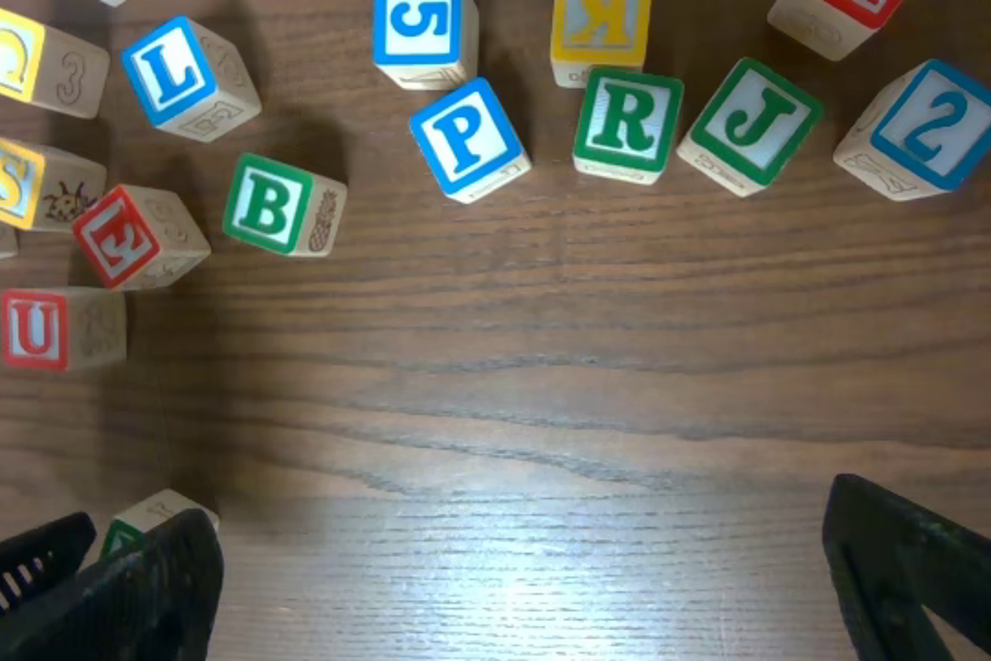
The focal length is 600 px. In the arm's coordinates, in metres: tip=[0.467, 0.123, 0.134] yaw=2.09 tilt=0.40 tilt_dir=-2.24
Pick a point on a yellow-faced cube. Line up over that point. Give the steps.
Yellow-faced cube: pixel (37, 184)
Going straight down, the gripper lands at: (560, 397)
Gap right in the picture: about -0.198 m
Gap up in the picture: about 0.081 m
Picture right, in the arm's axes = (cos(yaw), sin(yaw)) = (cos(2.09), sin(2.09)) = (-0.496, 0.868)
Picture up, in the arm's axes = (-sin(yaw), cos(yaw)) = (-0.868, -0.496)
Move = gap right * picture right + gap up * picture up = -0.198 * (-0.496, 0.868) + 0.081 * (-0.868, -0.496) = (0.028, -0.212) m
Goal = tip + move = (0.467, 0.123) + (0.028, -0.212) = (0.495, -0.089) m
Length of the move = sqrt(0.028^2 + (-0.212)^2) = 0.214 m
Lined up already (within 0.02 m)? 0.214 >= 0.02, so no
